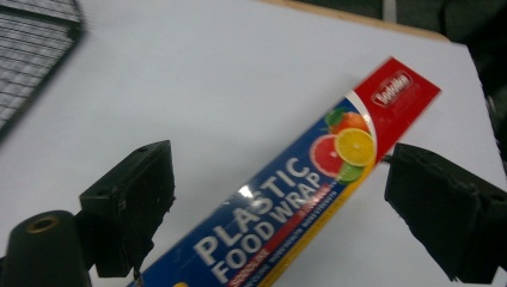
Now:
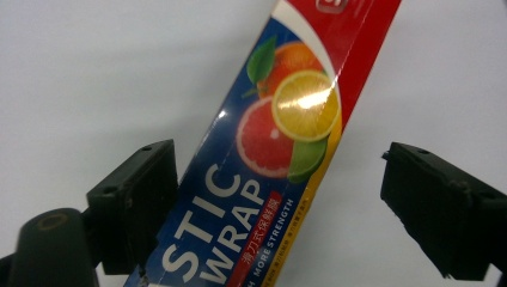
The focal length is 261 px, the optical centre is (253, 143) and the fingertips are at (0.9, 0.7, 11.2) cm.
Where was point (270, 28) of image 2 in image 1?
[343, 102]
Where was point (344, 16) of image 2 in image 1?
[388, 110]
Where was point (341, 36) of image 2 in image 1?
[383, 119]
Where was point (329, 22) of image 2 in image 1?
[378, 110]
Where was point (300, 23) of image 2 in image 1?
[361, 105]
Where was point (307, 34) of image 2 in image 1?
[364, 111]
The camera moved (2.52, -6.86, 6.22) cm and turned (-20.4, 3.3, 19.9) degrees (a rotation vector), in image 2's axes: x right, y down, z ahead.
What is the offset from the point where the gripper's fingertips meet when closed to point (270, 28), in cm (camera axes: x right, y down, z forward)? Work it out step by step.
In image 1: (343, 102)
Lens distortion: small
Without the rotation = (343, 102) rotated by (20.4, -3.3, -19.9) degrees = (300, -32)
Shift in y = -32 - 28 = -60 px
Pixels from centre = -32 - 143 = -175 px
Depth = (focal length · move down - pixels from centre · move ahead) / shift = (261 · (-6.86) - (-175) · 6.22) / (-60) = (-1790.46 - (-1088.5)) / (-60) = -701.96 / (-60) = 11.7 cm
Right of the camera = (x - centre x) · depth / focal length = (270 - 253) · 11.7 / 261 = 0.8 cm
Down from the camera = (y - centre y) · depth / focal length = (28 - 143) · 11.7 / 261 = -5.2 cm
Offset = (right, down, depth) - fingertips = (0.8, -5.2, 11.7) - (0.9, 0.7, 11.2) = (-0.1, -5.9, 0.5) cm
If I closed now, would that point be between the fingertips? no
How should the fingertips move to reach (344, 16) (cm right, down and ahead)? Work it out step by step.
In image 1: (388, 110)
Lens distortion: small
Without the rotation = (388, 110) rotated by (20.4, -3.3, -19.9) degrees = (350, -39)
Shift in y = -39 - 16 = -55 px
Pixels from centre = -39 - 143 = -182 px
Depth = (focal length · move down - pixels from centre · move ahead) / shift = (261 · (-6.86) - (-182) · 6.22) / (-55) = (-1790.46 - (-1132.04)) / (-55) = -658.42 / (-55) = 12.0 cm
Right of the camera = (x - centre x) · depth / focal length = (344 - 253) · 12.0 / 261 = 4.2 cm
Down from the camera = (y - centre y) · depth / focal length = (16 - 143) · 12.0 / 261 = -5.8 cm
Offset = (right, down, depth) - fingertips = (4.2, -5.8, 12.0) - (0.9, 0.7, 11.2) = (3.3, -6.5, 0.8) cm
If I closed now, would that point be between the fingertips? no
